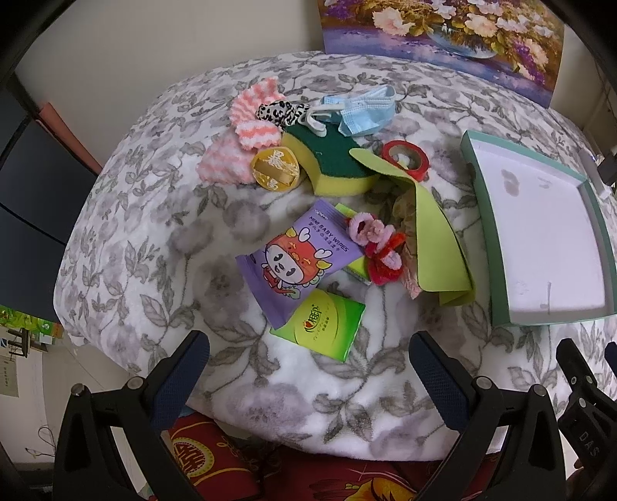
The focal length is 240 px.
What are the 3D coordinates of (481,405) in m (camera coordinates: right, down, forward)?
(0.055, 0.045, 0.050)

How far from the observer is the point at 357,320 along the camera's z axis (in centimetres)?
17.1

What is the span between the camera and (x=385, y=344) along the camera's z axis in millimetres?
182

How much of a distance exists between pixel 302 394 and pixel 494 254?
0.216 meters

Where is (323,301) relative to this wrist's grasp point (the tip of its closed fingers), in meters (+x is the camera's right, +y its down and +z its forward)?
(0.013, -0.007, 0.050)

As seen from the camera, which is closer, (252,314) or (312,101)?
(252,314)

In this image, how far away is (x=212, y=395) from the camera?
0.618ft

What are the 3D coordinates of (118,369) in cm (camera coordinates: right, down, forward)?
(-24.7, 13.7, 21.4)

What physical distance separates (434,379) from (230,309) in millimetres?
186

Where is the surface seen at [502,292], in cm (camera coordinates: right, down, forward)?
(17.0, 2.4, 15.3)

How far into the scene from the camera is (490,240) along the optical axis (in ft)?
0.590

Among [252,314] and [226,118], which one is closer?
[252,314]

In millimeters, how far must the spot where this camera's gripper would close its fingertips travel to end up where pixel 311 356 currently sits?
73

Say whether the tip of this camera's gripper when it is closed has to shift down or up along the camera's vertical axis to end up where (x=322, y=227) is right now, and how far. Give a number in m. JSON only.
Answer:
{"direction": "up", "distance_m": 0.064}

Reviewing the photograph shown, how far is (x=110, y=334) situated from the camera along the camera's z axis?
0.753ft

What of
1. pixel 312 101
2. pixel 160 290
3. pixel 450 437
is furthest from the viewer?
pixel 312 101

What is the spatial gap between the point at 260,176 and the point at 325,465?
0.287m

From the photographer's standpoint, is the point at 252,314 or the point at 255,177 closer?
the point at 252,314

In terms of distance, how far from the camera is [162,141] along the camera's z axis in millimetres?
351

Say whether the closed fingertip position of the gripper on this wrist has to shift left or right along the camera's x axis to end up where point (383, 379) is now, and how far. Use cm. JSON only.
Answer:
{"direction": "right", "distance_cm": 6.3}

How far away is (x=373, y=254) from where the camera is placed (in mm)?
170

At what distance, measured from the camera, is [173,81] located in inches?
19.40

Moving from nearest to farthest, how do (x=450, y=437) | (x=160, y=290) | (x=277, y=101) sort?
(x=450, y=437)
(x=277, y=101)
(x=160, y=290)

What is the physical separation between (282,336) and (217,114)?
0.390 m

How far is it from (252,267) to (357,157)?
14.0 cm

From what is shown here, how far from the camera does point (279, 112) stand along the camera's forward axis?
0.225 meters

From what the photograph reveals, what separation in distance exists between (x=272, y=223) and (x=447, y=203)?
18.8cm
